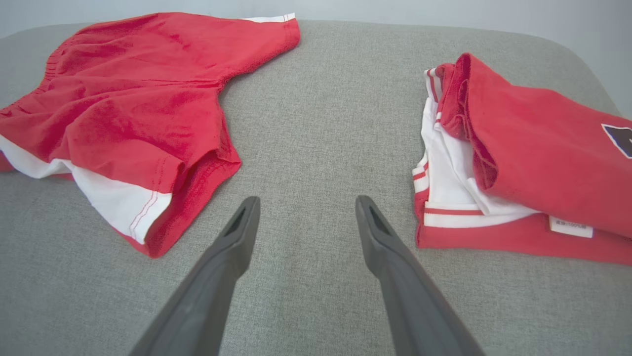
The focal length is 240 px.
Measured point to point, the garment at <133, 99> and the spot at <510, 169> are 29 centimeters apart.
The garment at <133, 99> is at a depth of 20 centimeters.
Measured from the camera, the farther of the spot at <510, 169> and the spot at <415, 44> is the spot at <415, 44>.
For the spot at <174, 212> versus the spot at <479, 46>, closer to the camera is the spot at <174, 212>.
In camera coordinates, the spot at <447, 252> has a depth of 17 centimeters.
Between the spot at <227, 14> and the spot at <324, 44>, the object deeper in the scene is the spot at <227, 14>.
Going straight from the spot at <227, 14> to the spot at <415, 44> covers 43 centimeters.
